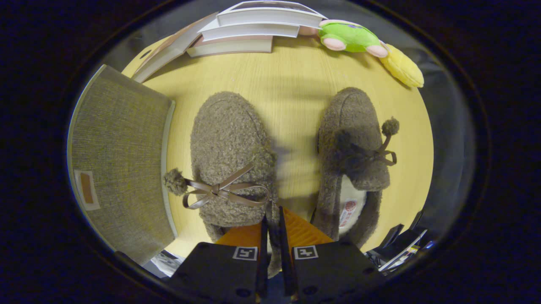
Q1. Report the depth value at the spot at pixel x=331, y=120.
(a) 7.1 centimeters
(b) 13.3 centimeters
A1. b

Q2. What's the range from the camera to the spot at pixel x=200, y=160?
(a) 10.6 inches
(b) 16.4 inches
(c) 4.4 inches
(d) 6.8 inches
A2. c

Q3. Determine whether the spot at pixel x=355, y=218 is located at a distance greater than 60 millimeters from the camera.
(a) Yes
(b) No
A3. a

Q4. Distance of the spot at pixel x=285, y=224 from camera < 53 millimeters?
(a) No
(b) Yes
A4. a

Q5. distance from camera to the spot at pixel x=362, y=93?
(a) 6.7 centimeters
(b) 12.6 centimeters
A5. b

